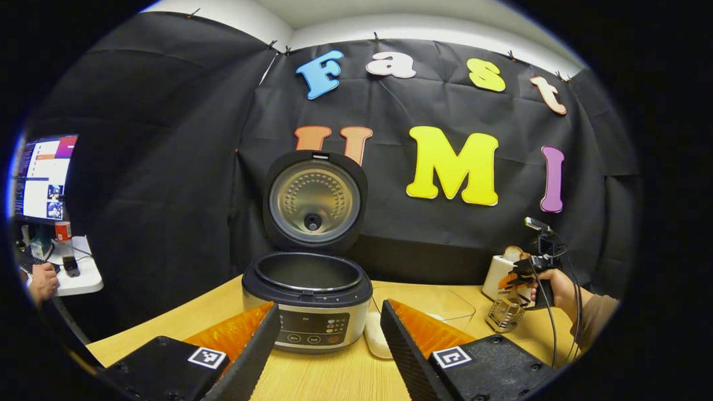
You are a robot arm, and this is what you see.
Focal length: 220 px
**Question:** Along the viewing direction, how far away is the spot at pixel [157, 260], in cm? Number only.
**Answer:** 51

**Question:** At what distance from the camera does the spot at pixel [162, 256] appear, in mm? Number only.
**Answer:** 532

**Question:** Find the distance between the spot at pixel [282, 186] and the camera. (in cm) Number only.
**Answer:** 41

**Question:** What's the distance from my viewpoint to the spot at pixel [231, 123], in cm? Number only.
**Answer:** 78

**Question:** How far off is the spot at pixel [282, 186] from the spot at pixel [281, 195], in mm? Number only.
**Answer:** 22

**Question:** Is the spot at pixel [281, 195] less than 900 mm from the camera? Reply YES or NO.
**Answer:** YES

